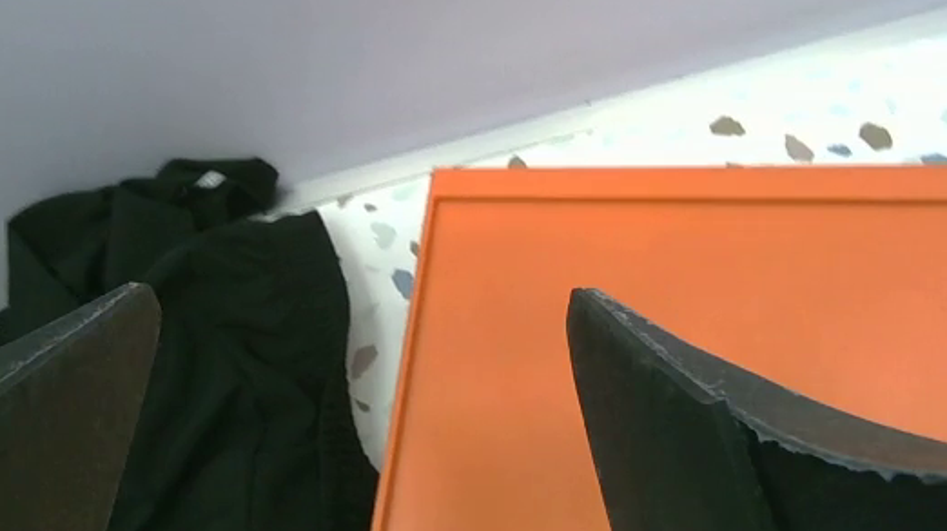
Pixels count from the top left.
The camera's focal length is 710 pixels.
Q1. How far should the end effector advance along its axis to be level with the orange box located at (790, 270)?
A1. 2.1 inches.

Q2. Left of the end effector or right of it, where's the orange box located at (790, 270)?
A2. Right.

